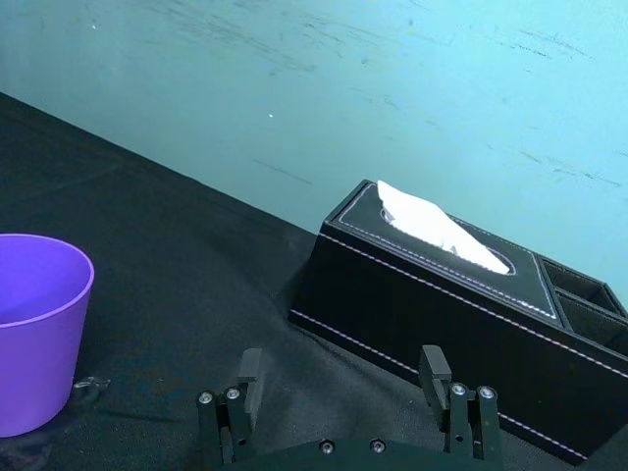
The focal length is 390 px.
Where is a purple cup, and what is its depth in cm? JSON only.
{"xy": [36, 331], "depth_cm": 15.0}
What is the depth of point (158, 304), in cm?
28.6
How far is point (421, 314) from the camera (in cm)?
27.2
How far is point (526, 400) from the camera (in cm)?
27.0
